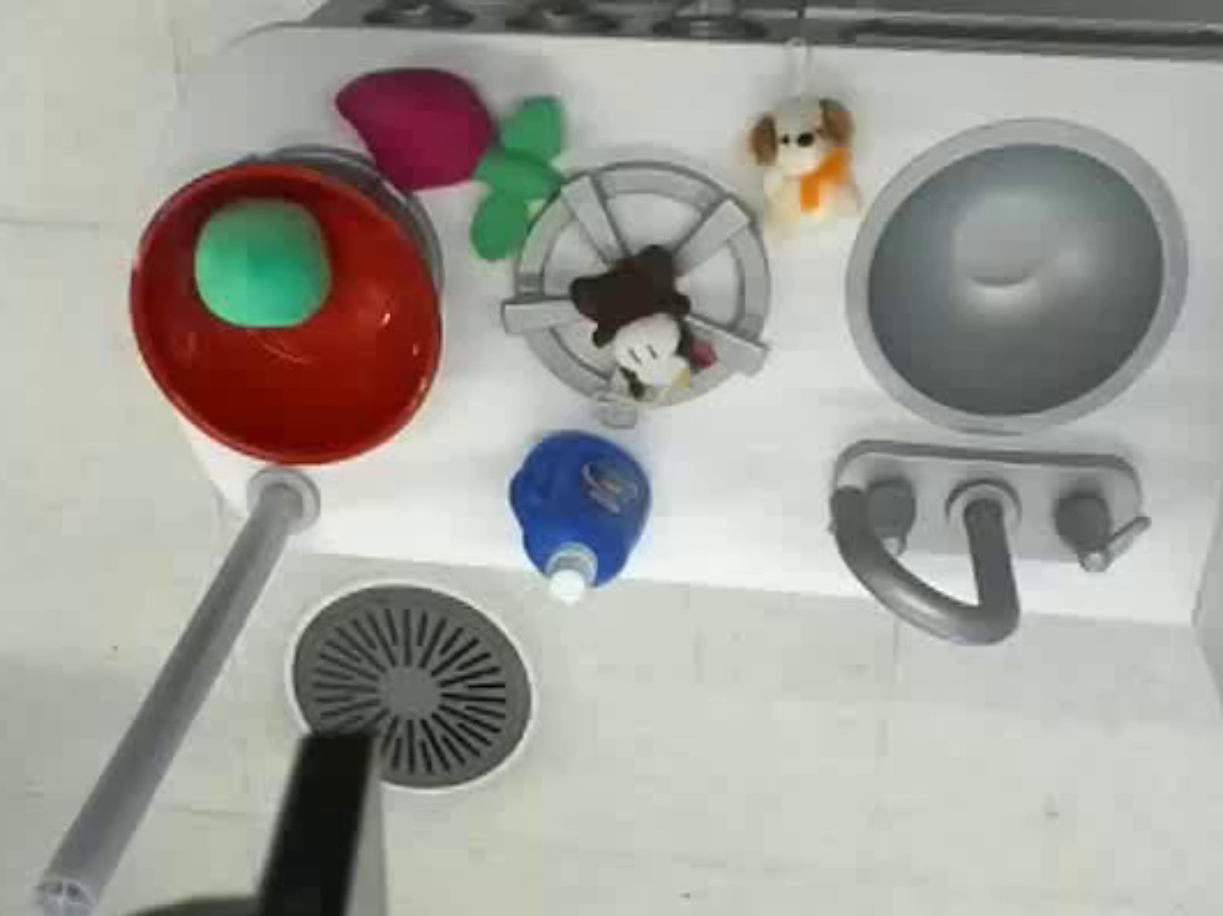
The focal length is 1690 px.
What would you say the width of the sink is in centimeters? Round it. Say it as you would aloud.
fifteen centimetres
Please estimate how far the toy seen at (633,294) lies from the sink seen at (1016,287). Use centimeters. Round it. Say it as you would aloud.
twenty centimetres
